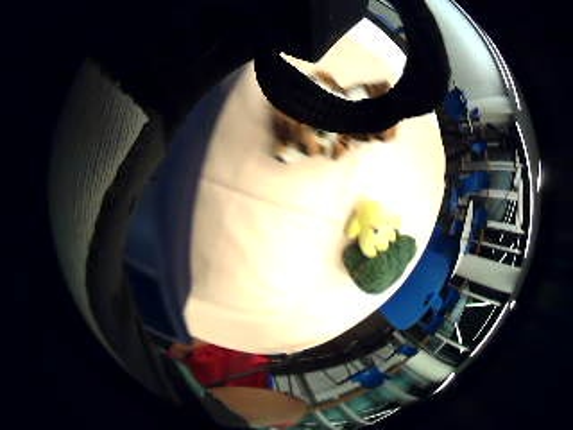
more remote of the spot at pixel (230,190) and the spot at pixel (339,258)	the spot at pixel (339,258)
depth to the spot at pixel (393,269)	17.3 cm
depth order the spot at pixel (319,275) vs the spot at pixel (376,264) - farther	the spot at pixel (319,275)
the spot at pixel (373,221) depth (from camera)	18.1 cm
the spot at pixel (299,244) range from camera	19.7 cm
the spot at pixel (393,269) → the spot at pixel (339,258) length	9.5 cm
